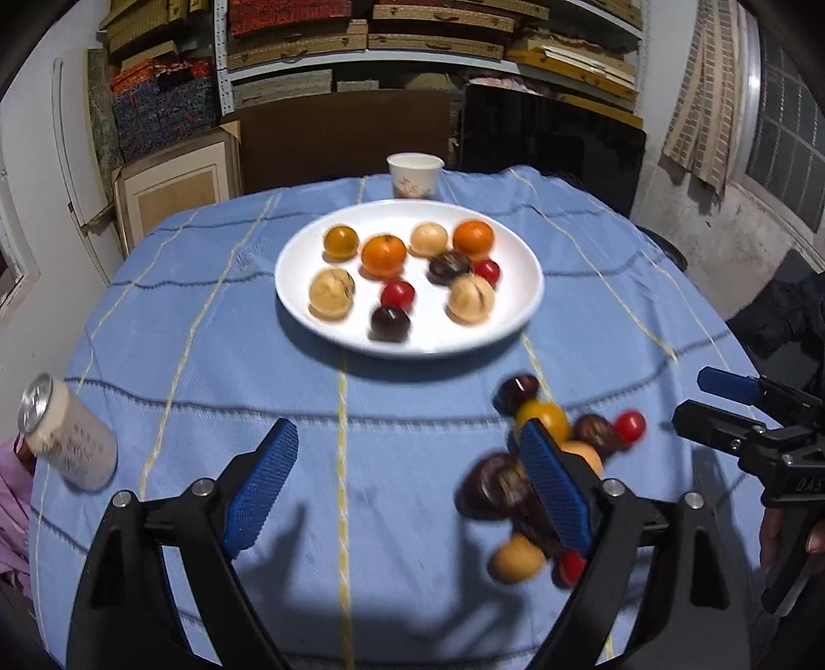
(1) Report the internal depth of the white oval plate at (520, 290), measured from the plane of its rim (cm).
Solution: 3.3cm
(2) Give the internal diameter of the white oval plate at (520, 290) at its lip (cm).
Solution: 24.5cm
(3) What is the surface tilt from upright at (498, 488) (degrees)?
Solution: 83°
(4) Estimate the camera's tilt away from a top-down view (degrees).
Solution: 43°
